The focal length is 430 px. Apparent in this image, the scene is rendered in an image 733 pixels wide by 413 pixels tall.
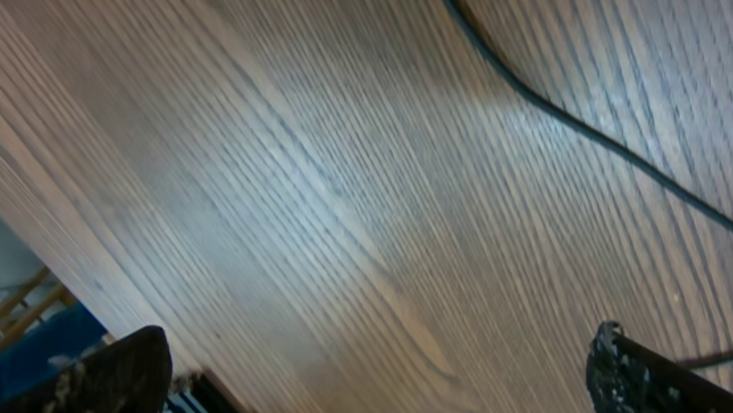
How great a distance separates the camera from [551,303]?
0.245 meters

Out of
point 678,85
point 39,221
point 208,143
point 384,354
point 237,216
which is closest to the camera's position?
point 678,85

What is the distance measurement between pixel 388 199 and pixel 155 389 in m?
0.163

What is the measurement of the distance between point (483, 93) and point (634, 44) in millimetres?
64

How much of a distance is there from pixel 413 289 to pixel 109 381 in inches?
8.00

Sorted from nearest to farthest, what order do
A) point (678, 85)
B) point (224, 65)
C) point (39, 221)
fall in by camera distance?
point (678, 85)
point (224, 65)
point (39, 221)

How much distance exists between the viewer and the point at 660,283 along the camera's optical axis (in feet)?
0.726

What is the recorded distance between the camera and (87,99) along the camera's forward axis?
10.29 inches

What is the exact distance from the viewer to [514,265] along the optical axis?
0.239 m

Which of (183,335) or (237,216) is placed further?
(183,335)

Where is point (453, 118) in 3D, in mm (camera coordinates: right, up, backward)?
(43, 43, -209)

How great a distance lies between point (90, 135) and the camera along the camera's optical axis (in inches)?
10.79

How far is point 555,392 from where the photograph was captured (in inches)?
10.84

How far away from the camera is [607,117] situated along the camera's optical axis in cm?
19.0

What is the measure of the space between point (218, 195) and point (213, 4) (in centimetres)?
11.0

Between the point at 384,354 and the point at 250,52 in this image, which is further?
the point at 384,354

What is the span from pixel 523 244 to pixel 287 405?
0.792ft

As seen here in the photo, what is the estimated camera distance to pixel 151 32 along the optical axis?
22.9 cm

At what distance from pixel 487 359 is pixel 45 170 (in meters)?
0.324

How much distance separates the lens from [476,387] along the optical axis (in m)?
0.291

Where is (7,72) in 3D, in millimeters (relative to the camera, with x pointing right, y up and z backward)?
(-220, 83, -268)

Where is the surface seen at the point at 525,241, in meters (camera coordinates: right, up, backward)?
(0.086, -0.019, -0.230)

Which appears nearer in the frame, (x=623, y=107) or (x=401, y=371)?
(x=623, y=107)
